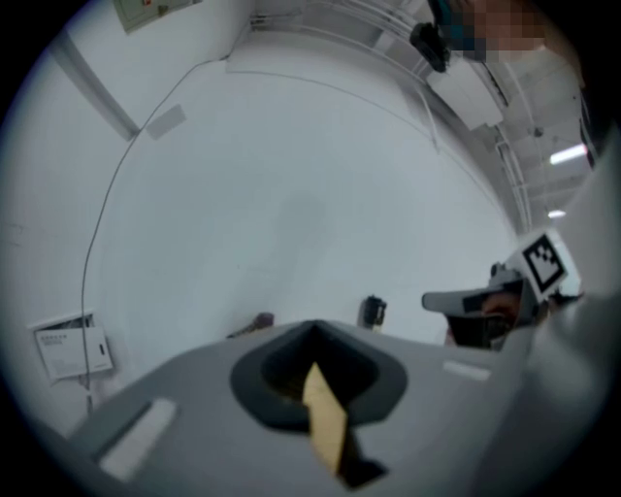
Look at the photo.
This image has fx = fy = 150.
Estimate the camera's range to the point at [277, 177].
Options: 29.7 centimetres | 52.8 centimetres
52.8 centimetres
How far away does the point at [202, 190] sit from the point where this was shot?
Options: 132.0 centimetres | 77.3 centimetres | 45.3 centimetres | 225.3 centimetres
45.3 centimetres
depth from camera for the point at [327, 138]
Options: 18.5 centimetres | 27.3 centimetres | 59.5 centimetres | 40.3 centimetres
59.5 centimetres
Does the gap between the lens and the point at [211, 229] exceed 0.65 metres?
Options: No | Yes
No
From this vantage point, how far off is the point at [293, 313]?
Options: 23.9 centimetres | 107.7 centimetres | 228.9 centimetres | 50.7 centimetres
50.7 centimetres
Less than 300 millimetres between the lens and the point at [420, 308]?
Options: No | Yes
No
